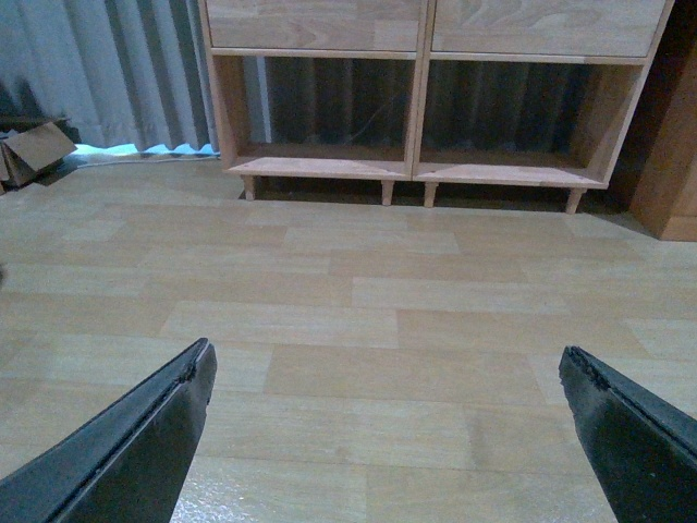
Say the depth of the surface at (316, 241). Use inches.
Roughly 46.7 inches from the viewpoint.
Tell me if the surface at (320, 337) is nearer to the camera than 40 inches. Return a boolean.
True
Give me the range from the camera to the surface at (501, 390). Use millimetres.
The surface at (501, 390) sits about 757 millimetres away.
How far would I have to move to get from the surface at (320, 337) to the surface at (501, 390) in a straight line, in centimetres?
The distance is about 35.0 centimetres.
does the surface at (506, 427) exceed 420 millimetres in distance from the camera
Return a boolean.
True
